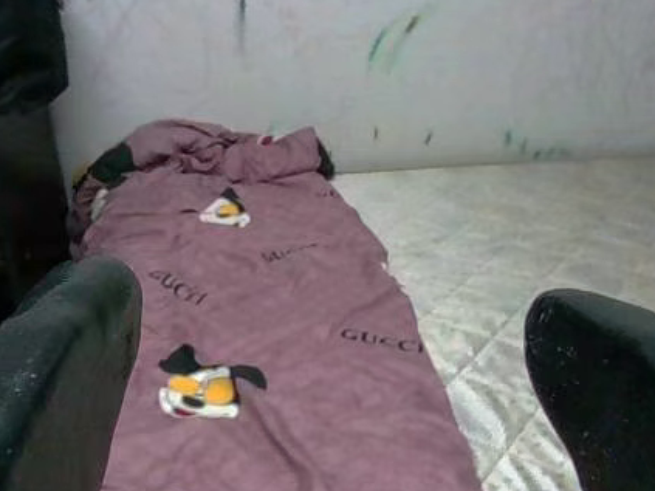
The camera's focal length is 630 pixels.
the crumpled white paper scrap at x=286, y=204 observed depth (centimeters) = Not found.
depth at the blanket at x=265, y=401 (centimeters) = 63.8
